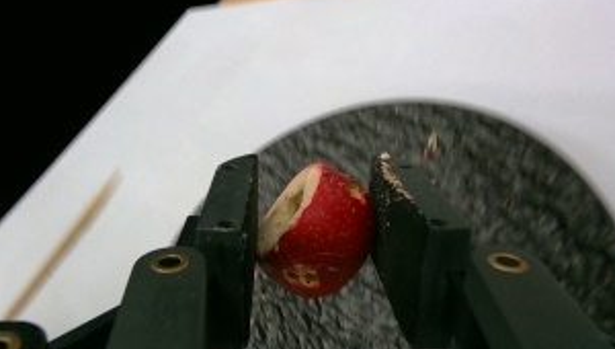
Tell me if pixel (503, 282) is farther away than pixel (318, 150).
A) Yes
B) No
B) No
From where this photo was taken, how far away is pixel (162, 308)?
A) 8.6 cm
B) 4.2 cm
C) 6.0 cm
C) 6.0 cm
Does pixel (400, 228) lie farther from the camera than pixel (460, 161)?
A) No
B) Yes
A) No
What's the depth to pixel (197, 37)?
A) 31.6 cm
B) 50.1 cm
B) 50.1 cm
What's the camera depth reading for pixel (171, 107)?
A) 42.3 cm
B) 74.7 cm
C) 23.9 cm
A) 42.3 cm
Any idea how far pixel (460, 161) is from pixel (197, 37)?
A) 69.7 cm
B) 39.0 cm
B) 39.0 cm
